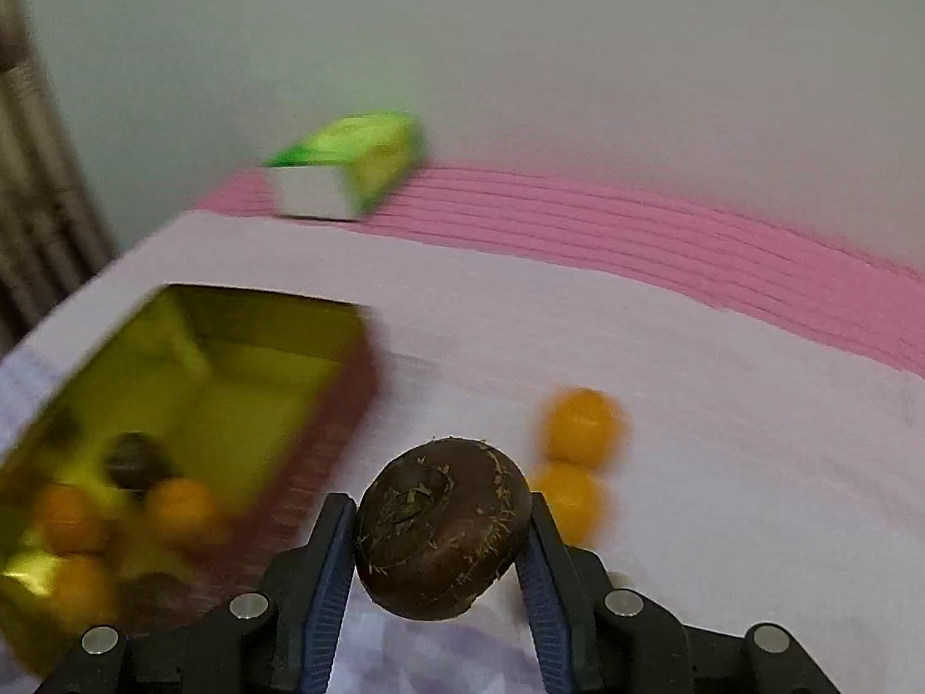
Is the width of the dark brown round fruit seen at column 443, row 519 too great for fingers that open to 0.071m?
no
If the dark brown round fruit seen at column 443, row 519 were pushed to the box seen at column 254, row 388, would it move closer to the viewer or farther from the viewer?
farther
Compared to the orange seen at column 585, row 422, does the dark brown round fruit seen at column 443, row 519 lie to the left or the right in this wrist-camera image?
left
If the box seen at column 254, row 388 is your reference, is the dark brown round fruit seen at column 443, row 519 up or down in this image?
down
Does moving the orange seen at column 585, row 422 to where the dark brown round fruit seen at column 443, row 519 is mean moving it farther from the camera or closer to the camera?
closer
